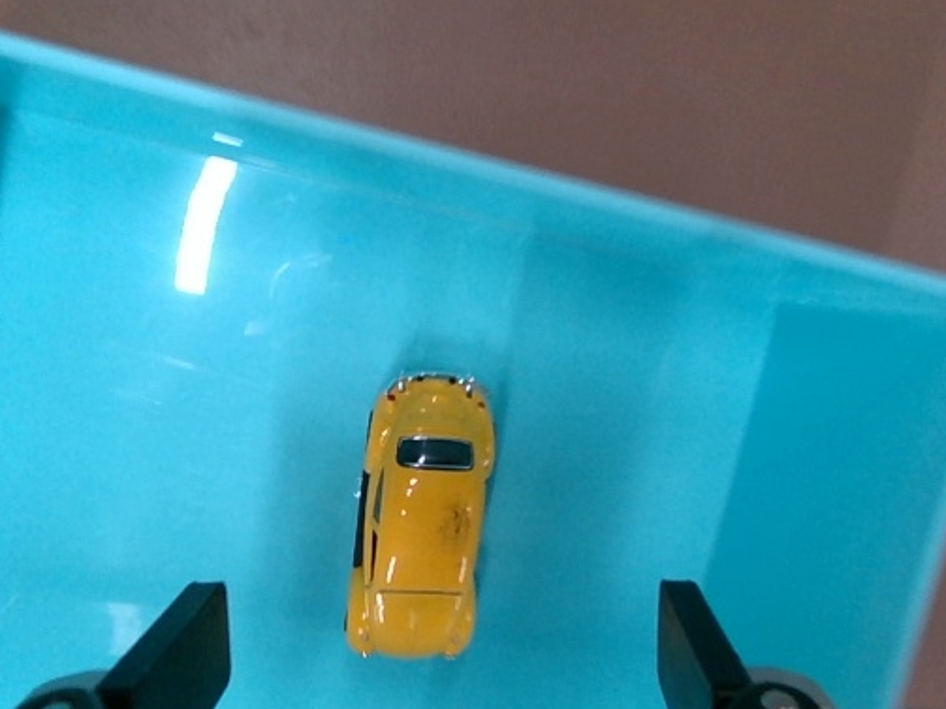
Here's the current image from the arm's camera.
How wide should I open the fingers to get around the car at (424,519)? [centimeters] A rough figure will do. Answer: Probably around 4 cm.
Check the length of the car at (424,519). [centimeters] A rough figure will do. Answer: It measures roughly 9 cm.
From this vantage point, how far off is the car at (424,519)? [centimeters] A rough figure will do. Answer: The depth is 23 cm.
